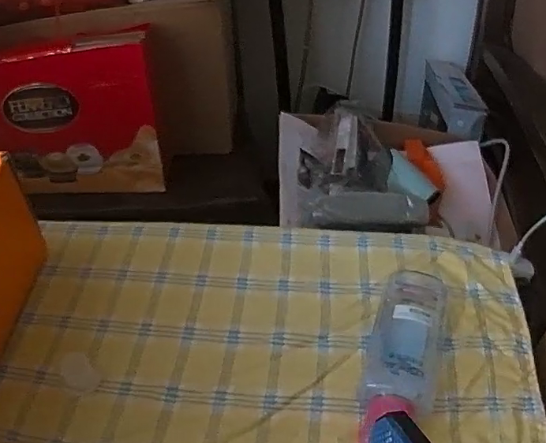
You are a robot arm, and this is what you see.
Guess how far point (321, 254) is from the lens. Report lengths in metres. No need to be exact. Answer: Around 0.37 m
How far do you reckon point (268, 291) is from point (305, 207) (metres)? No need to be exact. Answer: Around 0.30 m
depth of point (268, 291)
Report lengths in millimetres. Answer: Around 338 mm
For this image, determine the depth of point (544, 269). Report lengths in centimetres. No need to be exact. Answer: Around 52 cm
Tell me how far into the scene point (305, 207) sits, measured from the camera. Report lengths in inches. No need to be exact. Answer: Around 25 in
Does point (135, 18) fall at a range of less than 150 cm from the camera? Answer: Yes
